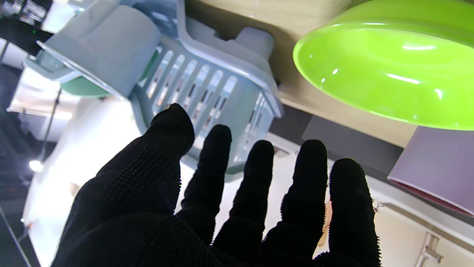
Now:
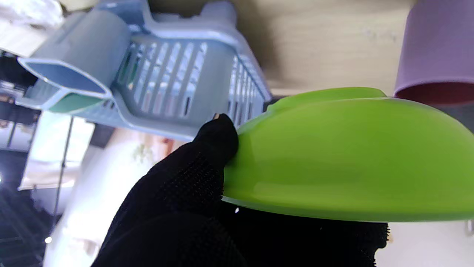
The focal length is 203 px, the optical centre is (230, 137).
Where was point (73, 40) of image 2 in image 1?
[100, 38]
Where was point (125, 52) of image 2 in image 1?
[150, 55]
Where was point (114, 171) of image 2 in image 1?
[109, 127]
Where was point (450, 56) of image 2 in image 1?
[452, 184]
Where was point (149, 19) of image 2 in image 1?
[183, 31]
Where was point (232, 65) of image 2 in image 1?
[256, 101]
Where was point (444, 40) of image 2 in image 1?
[454, 167]
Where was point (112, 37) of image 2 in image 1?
[140, 41]
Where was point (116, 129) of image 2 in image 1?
hidden
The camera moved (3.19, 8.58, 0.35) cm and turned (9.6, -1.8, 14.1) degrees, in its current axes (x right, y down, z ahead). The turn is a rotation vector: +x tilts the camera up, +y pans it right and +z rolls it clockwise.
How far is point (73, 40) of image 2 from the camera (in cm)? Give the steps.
Same point in image 1: (100, 38)
Lens distortion: small
Without the rotation = (100, 38) rotated by (-9.6, 1.8, -14.1) degrees = (100, 109)
Parallax in y = 109 − 40 = 69 px
Pixels from centre = 109 − 137 = -28 px
Depth = (focal length × move down − pixels from centre × move ahead) ÷ parallax = (203 × 8.58 − (-28) × 0.35) ÷ 69 = (1741.74 − (-9.8)) ÷ 69 = 1751.54 ÷ 69 = 25.4 cm
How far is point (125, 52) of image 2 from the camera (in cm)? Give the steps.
Same point in image 1: (150, 55)
Lens distortion: small
Without the rotation = (150, 55) rotated by (-9.6, 1.8, -14.1) degrees = (148, 112)
Parallax in y = 112 − 52 = 60 px
Pixels from centre = 112 − 137 = -25 px
Depth = (focal length × move down − pixels from centre × move ahead) ÷ parallax = (203 × 8.58 − (-25) × 0.35) ÷ 60 = (1741.74 − (-8.75)) ÷ 60 = 1750.49 ÷ 60 = 29.2 cm
